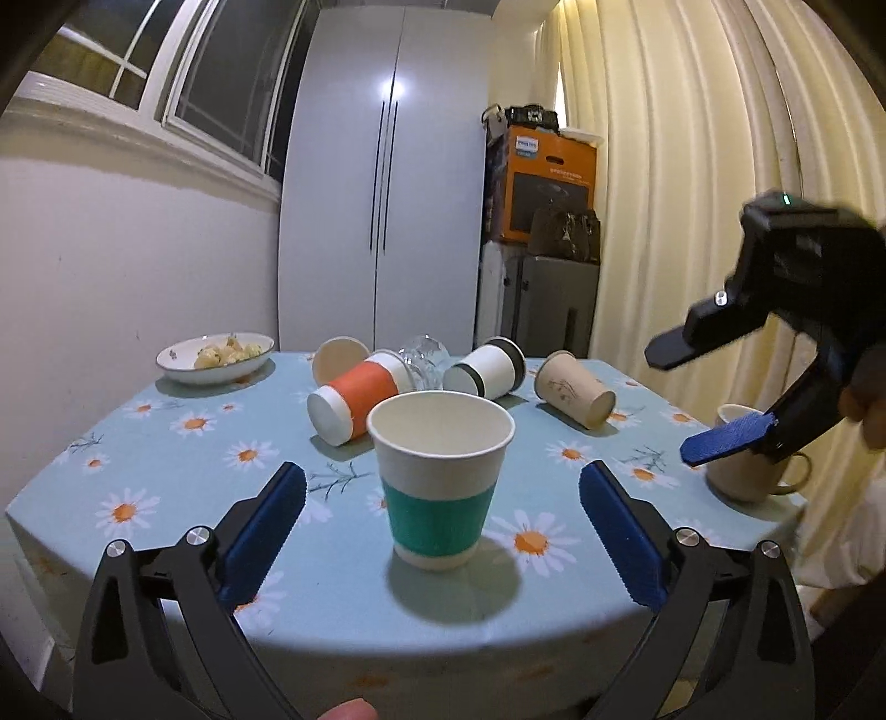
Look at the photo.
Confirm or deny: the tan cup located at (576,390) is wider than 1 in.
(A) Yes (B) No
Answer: A
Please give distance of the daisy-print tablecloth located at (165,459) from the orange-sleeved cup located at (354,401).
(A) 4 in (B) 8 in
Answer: B
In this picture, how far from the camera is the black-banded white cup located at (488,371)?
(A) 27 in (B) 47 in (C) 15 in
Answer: C
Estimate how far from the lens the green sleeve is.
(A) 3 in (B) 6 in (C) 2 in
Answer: B
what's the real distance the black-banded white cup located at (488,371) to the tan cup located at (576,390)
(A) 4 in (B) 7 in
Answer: A
